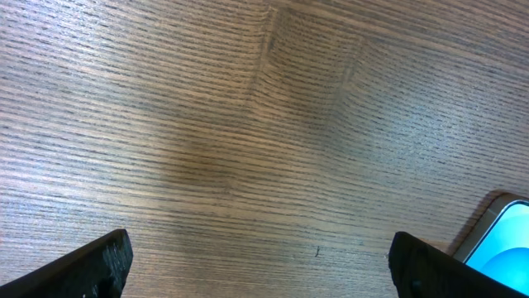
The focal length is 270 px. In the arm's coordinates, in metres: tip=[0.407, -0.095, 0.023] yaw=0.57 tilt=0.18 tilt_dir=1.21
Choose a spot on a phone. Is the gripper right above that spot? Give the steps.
Phone: pixel (493, 251)
Spot straight below the gripper: (252, 195)
Gap right in the picture ≈ 0.140 m
Gap up in the picture ≈ -0.043 m
Picture right, in the arm's axes = (cos(yaw), sin(yaw)) = (cos(0.57), sin(0.57)) = (0.842, 0.540)
Picture up, in the arm's axes = (-sin(yaw), cos(yaw)) = (-0.540, 0.842)
Move = gap right × picture right + gap up × picture up = 0.140 × (0.842, 0.540) + (-0.043) × (-0.540, 0.842) = (0.141, 0.039) m
Goal = tip + move = (0.407, -0.095) + (0.141, 0.039) = (0.548, -0.056) m
Length of the move = √(0.141² + 0.039²) = 0.146 m
Lined up (within 0.02 m)? 0.146 ≥ 0.02, so no
